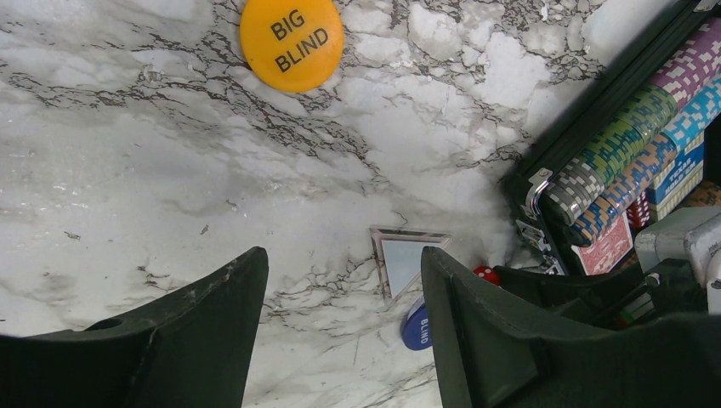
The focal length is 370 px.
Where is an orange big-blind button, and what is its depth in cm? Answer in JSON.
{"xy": [292, 38], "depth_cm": 16.8}
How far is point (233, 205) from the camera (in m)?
0.193
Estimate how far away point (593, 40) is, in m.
0.259
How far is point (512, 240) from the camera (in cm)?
31.7
